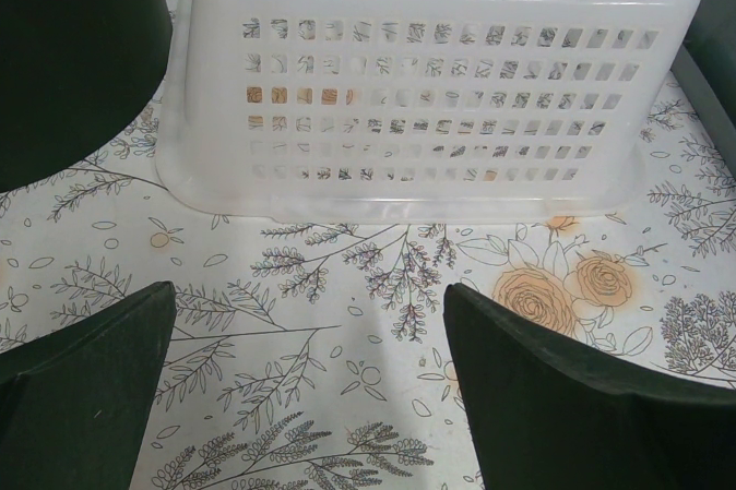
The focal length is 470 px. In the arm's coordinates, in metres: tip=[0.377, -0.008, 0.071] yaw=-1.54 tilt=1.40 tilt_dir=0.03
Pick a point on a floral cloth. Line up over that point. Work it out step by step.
Floral cloth: at (307, 396)
Where the gripper would land: (304, 349)
Offset right in the picture ≈ 0.001 m
Offset up in the picture ≈ -0.020 m
Picture right, in the arm's axes = (cos(yaw), sin(yaw)) = (cos(-1.54), sin(-1.54)) = (0.031, -1.000)
Picture up, in the arm's axes = (-sin(yaw), cos(yaw)) = (1.000, 0.031)
Move = offset right * picture right + offset up * picture up = 0.001 * (0.031, -1.000) + (-0.020) * (1.000, 0.031) = (-0.020, -0.002) m
Target = tip + move = (0.377, -0.008) + (-0.020, -0.002) = (0.357, -0.010) m
Length of the move = sqrt((-0.020)^2 + (-0.002)^2) = 0.02010 m
Lined up already (within 0.02 m)? 0.02010 >= 0.02, so no
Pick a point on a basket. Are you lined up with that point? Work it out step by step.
Basket: at (391, 94)
Where the gripper would land: (304, 349)
Offset right in the picture ≈ 0.033 m
Offset up in the picture ≈ 0.090 m
Picture right, in the arm's axes = (cos(yaw), sin(yaw)) = (cos(-1.54), sin(-1.54)) = (0.031, -1.000)
Picture up, in the arm's axes = (-sin(yaw), cos(yaw)) = (1.000, 0.031)
Move = offset right * picture right + offset up * picture up = 0.033 * (0.031, -1.000) + 0.090 * (1.000, 0.031) = (0.091, -0.030) m
Target = tip + move = (0.377, -0.008) + (0.091, -0.030) = (0.468, -0.038) m
Length of the move = sqrt(0.091^2 + (-0.030)^2) = 0.096 m
Lined up (within 0.02 m)? 0.096 >= 0.02, so no
